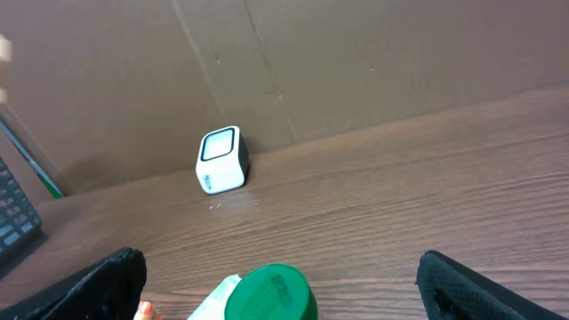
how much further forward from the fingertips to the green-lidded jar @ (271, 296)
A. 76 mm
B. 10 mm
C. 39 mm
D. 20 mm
A.
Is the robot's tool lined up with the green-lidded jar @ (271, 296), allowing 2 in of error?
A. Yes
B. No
B.
